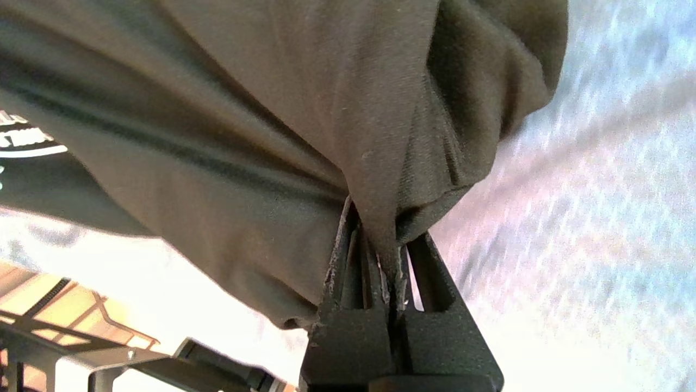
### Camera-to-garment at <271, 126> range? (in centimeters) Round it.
about 15 cm

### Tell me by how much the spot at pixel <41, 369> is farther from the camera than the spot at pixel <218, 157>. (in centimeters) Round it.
about 30 cm

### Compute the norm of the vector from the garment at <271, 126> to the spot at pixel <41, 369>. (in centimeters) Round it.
about 56 cm

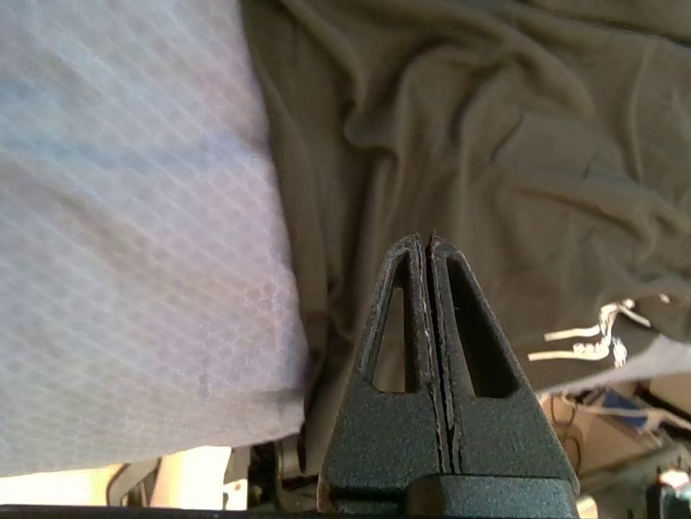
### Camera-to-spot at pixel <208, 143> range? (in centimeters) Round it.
about 18 cm

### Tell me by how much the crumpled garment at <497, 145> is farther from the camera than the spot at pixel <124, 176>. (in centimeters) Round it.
about 6 cm

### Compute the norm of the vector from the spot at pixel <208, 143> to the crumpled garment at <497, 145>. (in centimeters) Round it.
about 14 cm

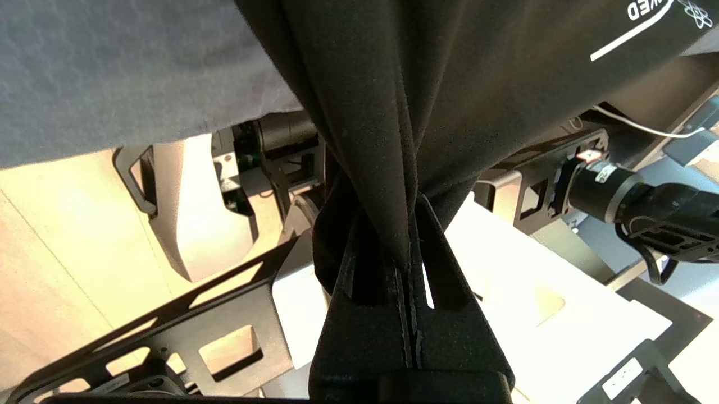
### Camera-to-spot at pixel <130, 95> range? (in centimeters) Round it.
about 14 cm

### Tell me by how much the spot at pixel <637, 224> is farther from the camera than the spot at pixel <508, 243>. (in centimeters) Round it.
about 13 cm

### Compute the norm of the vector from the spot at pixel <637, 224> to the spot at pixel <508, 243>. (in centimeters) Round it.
about 26 cm

